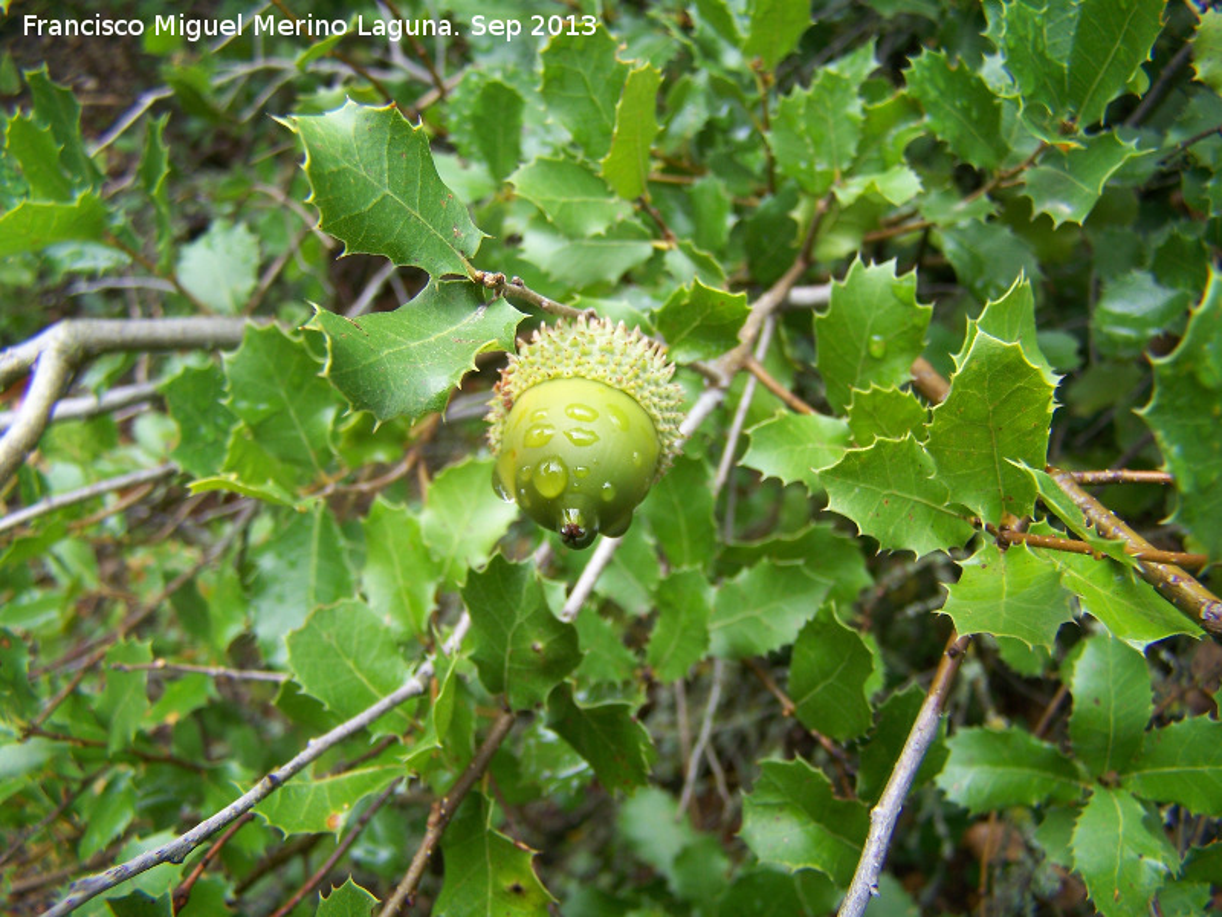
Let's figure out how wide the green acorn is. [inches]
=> 0.8
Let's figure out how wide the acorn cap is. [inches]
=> 0.8
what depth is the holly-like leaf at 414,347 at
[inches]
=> 4.0
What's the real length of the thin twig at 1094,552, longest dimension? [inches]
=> 0.9
